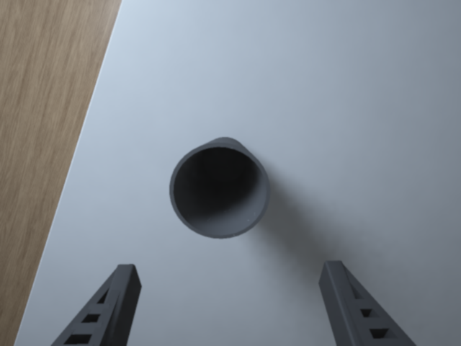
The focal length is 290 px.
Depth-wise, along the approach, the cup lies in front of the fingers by sixteen centimetres.
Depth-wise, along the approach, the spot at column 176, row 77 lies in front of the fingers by twenty-three centimetres.
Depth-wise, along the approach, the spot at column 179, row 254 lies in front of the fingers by fifteen centimetres.
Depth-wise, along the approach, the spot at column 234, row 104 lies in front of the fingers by twenty-one centimetres.
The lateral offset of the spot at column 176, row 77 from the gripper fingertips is five centimetres left.
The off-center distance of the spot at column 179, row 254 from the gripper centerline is six centimetres left.
